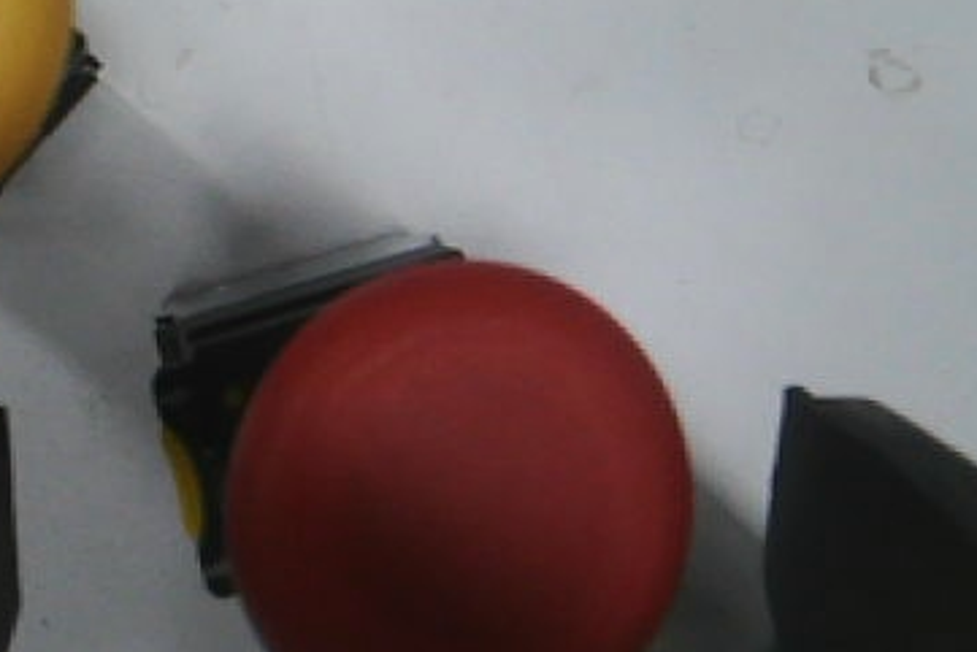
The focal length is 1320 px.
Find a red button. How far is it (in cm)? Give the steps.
Position in the image: (461, 499)
Opposite edges: (248, 611), (669, 400)
Size in pixels = sqrt((669 - 248)**2 + (611 - 400)**2) = 471 px
True size ~ 3.8 cm
Depth = focal length * true size / size in pixels = 1320 * 3.8 / 471 = 10.6 cm
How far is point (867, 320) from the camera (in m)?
0.198
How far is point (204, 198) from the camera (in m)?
0.174
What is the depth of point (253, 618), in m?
0.103
